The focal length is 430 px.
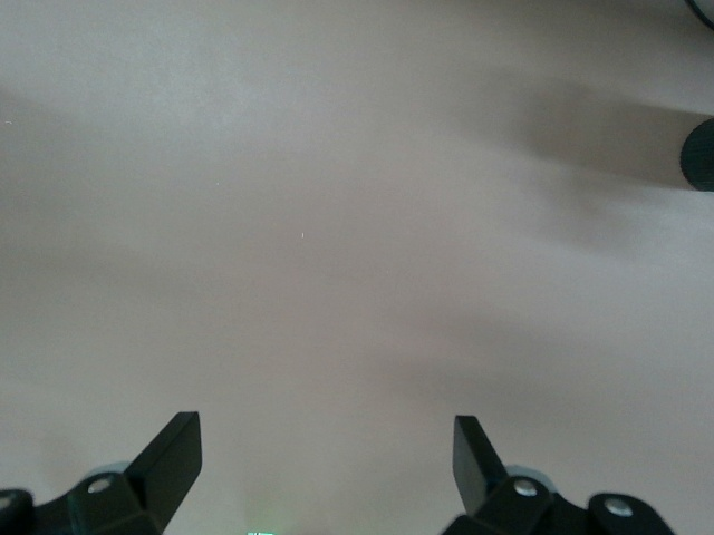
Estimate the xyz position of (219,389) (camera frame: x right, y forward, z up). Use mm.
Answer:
(-206, 631, -177)

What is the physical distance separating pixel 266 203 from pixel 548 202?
376 mm

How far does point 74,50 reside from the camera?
0.543m

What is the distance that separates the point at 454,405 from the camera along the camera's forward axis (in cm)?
63.1

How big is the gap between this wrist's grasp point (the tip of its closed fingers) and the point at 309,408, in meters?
0.497

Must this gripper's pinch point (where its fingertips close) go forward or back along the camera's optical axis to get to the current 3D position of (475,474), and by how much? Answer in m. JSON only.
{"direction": "back", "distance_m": 0.044}

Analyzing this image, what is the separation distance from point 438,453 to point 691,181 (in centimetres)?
50.7

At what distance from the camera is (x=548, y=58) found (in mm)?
537

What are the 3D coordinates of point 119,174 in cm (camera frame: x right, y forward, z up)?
(-32.0, 57.2, 12.7)

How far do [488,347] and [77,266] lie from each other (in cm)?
58.8

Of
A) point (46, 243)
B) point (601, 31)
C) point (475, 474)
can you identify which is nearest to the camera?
point (475, 474)

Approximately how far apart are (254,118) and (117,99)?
0.179 m

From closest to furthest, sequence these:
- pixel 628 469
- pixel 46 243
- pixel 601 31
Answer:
1. pixel 601 31
2. pixel 46 243
3. pixel 628 469

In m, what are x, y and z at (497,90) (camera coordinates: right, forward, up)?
(0.174, 0.545, 0.227)

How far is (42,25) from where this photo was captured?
1.764 feet

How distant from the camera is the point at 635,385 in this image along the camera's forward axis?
0.620 m

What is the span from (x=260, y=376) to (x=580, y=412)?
0.472 metres

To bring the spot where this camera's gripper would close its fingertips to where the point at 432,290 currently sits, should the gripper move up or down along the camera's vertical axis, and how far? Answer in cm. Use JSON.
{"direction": "up", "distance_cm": 3.1}

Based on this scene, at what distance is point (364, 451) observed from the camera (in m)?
0.648

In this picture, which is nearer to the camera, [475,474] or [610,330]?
[475,474]

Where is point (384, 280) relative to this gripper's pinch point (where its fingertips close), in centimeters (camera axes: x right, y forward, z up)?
(4.5, 43.2, 4.5)

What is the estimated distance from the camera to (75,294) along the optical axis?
1.985 ft

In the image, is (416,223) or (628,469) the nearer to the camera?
(416,223)

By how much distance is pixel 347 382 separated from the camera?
0.626 meters

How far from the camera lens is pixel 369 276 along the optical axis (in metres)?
0.595

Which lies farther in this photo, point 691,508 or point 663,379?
point 691,508

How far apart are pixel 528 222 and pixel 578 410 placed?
292 mm
